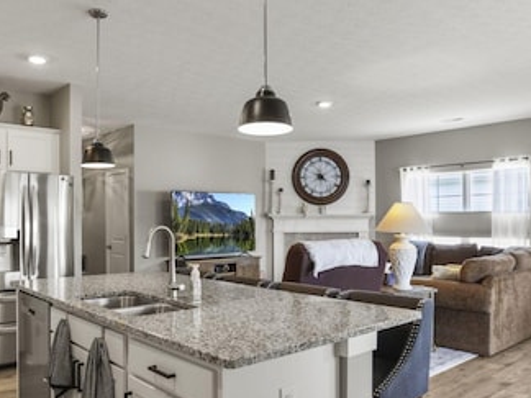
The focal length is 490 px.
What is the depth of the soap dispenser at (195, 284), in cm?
254.9
